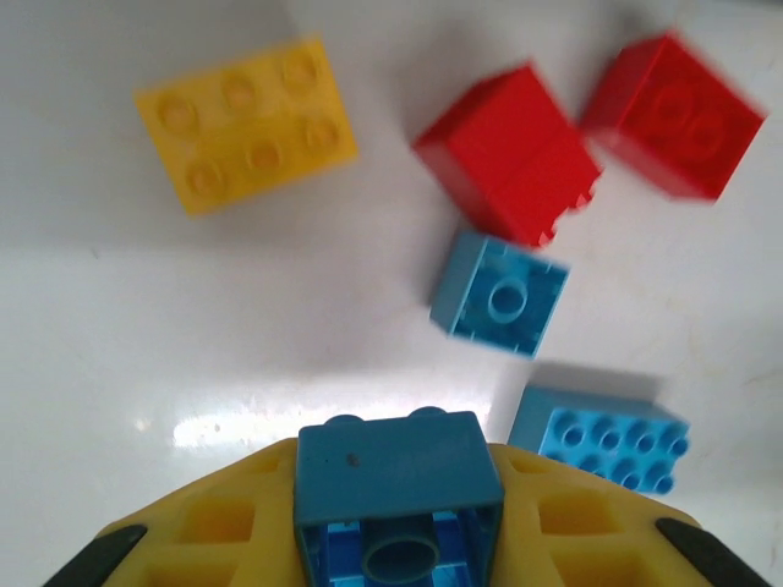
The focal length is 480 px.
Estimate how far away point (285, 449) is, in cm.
8.6
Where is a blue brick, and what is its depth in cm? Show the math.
Pixel: (627, 440)
Edge pixels: (521, 402), (676, 459)
Span in the image = sqrt((676 - 521)^2 + (459 - 402)^2) = 165 px
Real span ≈ 6.5 cm
Distance from the camera = focal length * real span / span in the image = 480 * 6.5 / 165 = 18.9 cm
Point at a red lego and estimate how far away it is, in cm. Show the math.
Pixel: (662, 110)
Edge pixels: (608, 68), (738, 163)
Span in the image = sqrt((738 - 608)^2 + (163 - 68)^2) = 161 px
Real span ≈ 5.3 cm
Distance from the camera = focal length * real span / span in the image = 480 * 5.3 / 161 = 15.8 cm
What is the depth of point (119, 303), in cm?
14.1
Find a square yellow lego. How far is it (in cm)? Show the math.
Pixel: (246, 127)
Edge pixels: (160, 156), (339, 95)
Span in the image = sqrt((339 - 160)^2 + (156 - 95)^2) = 189 px
Real span ≈ 4.7 cm
Distance from the camera = focal length * real span / span in the image = 480 * 4.7 / 189 = 11.9 cm
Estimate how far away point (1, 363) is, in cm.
13.7
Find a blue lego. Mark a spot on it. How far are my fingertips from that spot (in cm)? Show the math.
Where the fingertips would meet: pixel (400, 471), depth ≈ 9.4 cm
Blue lego: pixel (398, 495), depth ≈ 6.8 cm
Forward = object depth - fingertip depth = 6.8 - 9.4 = -2.6 cm
Right of the fingertips ≈ -0.1 cm
Down from the fingertips ≈ -0.6 cm
Distance = sqrt(forward^2 + right^2 + down^2) = sqrt((-2.6)^2 + (-0.1)^2 + (-0.6)^2) = 2.7 cm
